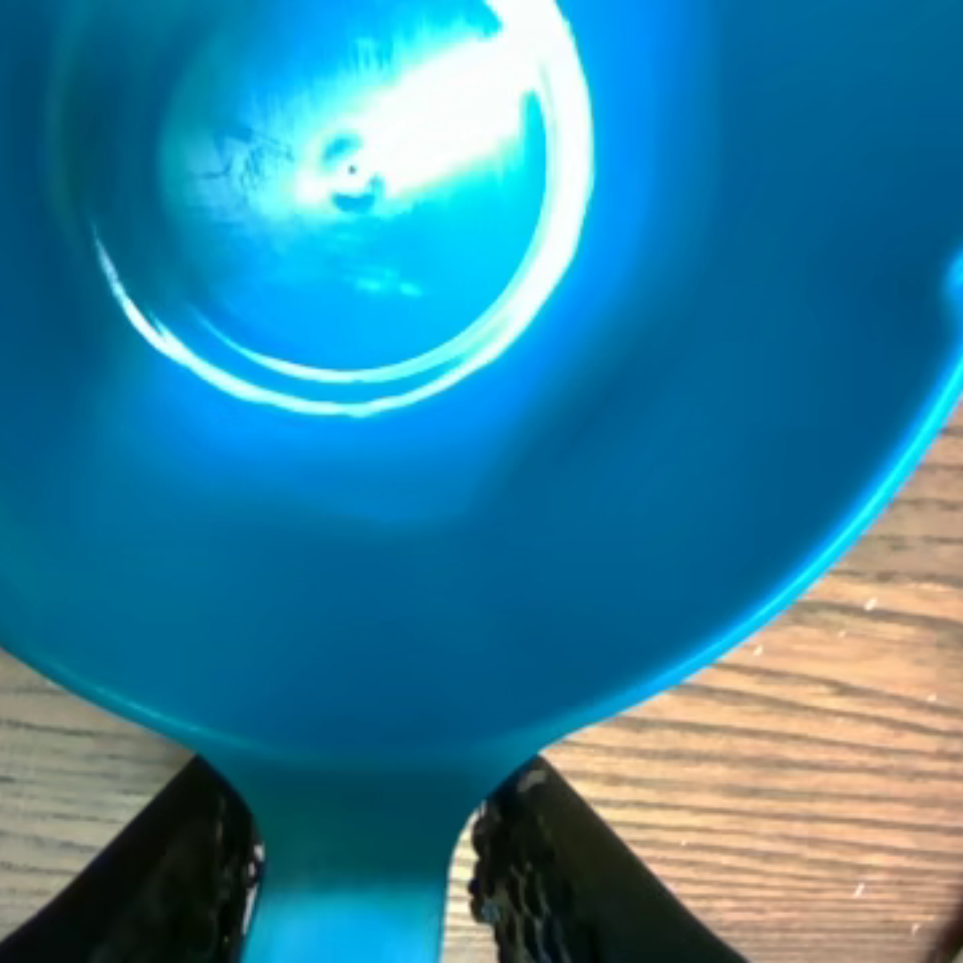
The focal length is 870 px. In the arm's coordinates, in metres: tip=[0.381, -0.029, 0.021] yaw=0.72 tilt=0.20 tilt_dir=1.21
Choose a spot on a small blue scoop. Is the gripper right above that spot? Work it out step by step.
Small blue scoop: pixel (375, 346)
Going straight down, the gripper lands at: (374, 790)
Offset right in the picture ≈ 0.004 m
Offset up in the picture ≈ 0.043 m
Picture right, in the arm's axes = (cos(yaw), sin(yaw)) = (cos(0.72), sin(0.72)) = (0.752, 0.659)
Picture up, in the arm's axes = (-sin(yaw), cos(yaw)) = (-0.659, 0.752)
Move = offset right × picture right + offset up × picture up = 0.004 × (0.752, 0.659) + 0.043 × (-0.659, 0.752) = (-0.025, 0.035) m
New position = tip + move = (0.381, -0.029) + (-0.025, 0.035) = (0.356, 0.006) m
Distance to move = √((-0.025)² + 0.035²) = 0.043 m
Lined up (within 0.02 m)? 0.043 ≥ 0.02, so no
